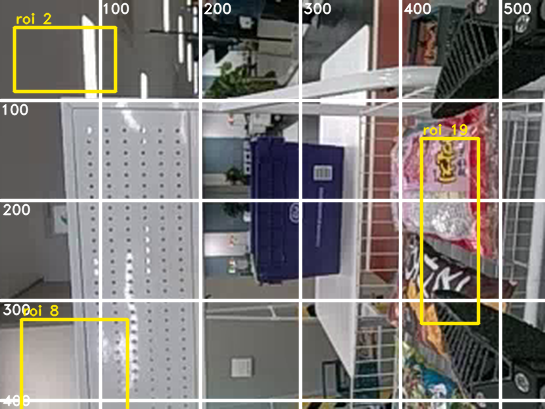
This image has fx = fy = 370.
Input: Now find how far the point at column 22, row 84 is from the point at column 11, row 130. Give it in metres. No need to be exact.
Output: Approximately 0.4 meters.
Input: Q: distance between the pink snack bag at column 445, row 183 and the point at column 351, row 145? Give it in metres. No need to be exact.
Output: Approximately 0.9 meters.
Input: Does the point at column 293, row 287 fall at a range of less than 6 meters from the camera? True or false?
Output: True.
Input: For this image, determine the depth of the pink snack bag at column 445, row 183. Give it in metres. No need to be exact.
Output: Approximately 0.4 meters.
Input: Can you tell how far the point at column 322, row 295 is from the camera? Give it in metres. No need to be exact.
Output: Approximately 1.7 meters.
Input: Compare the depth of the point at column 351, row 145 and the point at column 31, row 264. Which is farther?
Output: The point at column 31, row 264.
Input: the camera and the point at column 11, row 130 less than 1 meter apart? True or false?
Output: False.
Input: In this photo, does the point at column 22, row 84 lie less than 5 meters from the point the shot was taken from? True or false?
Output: True.
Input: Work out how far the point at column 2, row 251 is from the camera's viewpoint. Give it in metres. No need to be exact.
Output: Approximately 2.5 meters.
